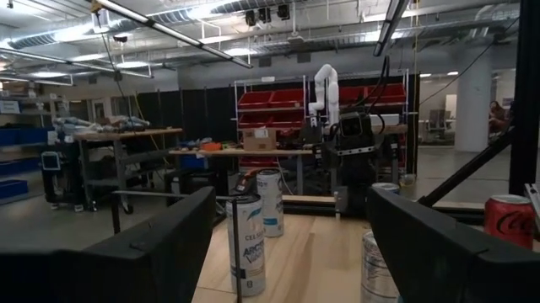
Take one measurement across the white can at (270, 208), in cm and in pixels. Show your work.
Real span: about 15.9 cm
Edge pixels: (269, 169), (271, 236)
Span in the image = sqrt((271 - 269)^2 + (236 - 169)^2) = 67 px
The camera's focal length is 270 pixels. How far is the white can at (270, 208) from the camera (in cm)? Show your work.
Depth = focal length * real span / span in the image = 270 * 15.9 / 67 = 64.1 cm
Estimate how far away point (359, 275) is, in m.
0.475
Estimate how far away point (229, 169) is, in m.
3.662
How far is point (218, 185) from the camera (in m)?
3.231
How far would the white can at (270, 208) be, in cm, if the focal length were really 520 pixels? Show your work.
Depth = focal length * real span / span in the image = 520 * 15.9 / 67 = 123.4 cm
